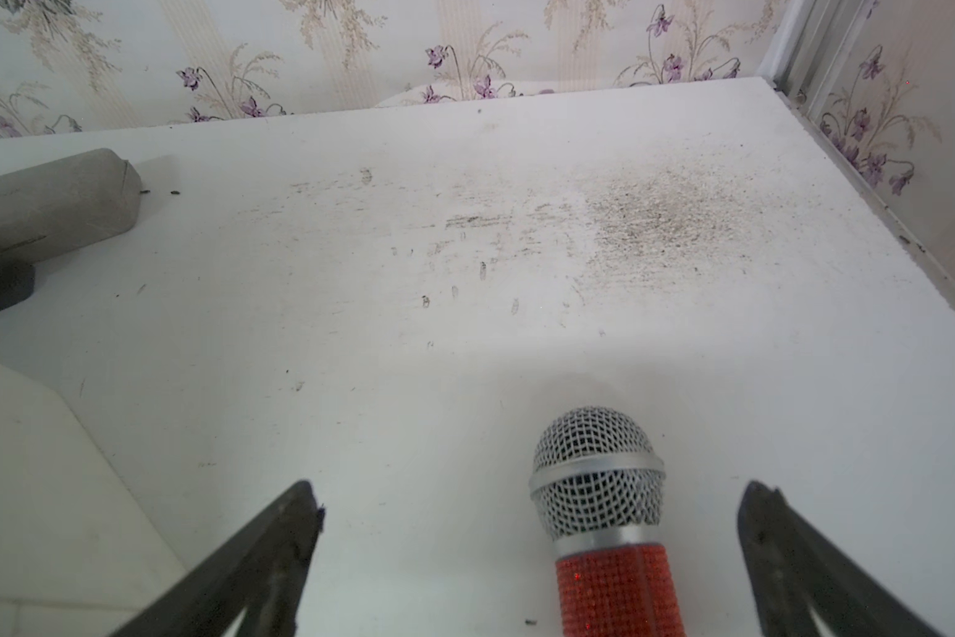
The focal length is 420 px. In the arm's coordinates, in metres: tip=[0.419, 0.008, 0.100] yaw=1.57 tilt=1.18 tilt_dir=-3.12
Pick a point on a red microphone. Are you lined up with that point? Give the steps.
Red microphone: at (619, 595)
Going straight down, the gripper lands at: (534, 571)
Error right in the picture ≈ 0.028 m
Error up in the picture ≈ -0.011 m
Picture right, in the arm's axes = (cos(yaw), sin(yaw)) = (cos(1.57), sin(1.57)) = (0.001, 1.000)
Picture up, in the arm's axes = (-sin(yaw), cos(yaw)) = (-1.000, 0.001)
Move = error right × picture right + error up × picture up = 0.028 × (0.001, 1.000) + (-0.011) × (-1.000, 0.001) = (0.011, 0.028) m
Goal = tip + move = (0.419, 0.008) + (0.011, 0.028) = (0.430, 0.036) m
Length of the move = √(0.011² + 0.028²) = 0.030 m
Lined up (within 0.02 m)? 0.030 ≥ 0.02, so no
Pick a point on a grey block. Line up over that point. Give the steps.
Grey block: at (33, 196)
Going straight down, the gripper lands at: (534, 571)
Error right in the picture ≈ -0.329 m
Error up in the picture ≈ 0.186 m
Picture right, in the arm's axes = (cos(yaw), sin(yaw)) = (cos(1.57), sin(1.57)) = (0.001, 1.000)
Picture up, in the arm's axes = (-sin(yaw), cos(yaw)) = (-1.000, 0.001)
Move = error right × picture right + error up × picture up = -0.329 × (0.001, 1.000) + 0.186 × (-1.000, 0.001) = (-0.186, -0.329) m
Goal = tip + move = (0.419, 0.008) + (-0.186, -0.329) = (0.233, -0.321) m
Length of the move = √((-0.186)² + (-0.329)²) = 0.378 m
Lined up before moving (within 0.02 m)? 0.378 ≥ 0.02, so no
